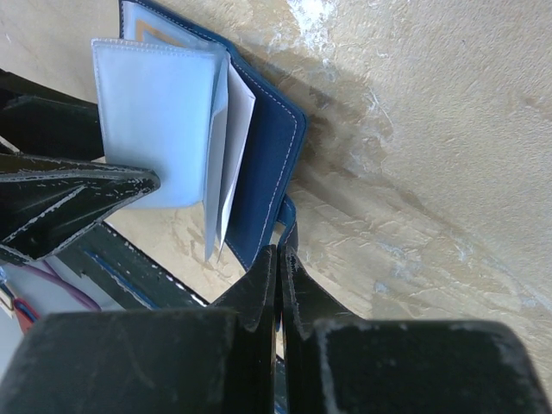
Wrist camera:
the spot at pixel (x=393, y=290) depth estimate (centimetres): 19
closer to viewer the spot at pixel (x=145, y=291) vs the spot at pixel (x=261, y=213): spot at pixel (x=261, y=213)
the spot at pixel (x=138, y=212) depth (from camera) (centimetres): 30
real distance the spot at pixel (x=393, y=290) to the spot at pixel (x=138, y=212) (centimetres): 22
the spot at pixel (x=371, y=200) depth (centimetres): 17
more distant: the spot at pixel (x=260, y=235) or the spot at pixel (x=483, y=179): spot at pixel (x=260, y=235)
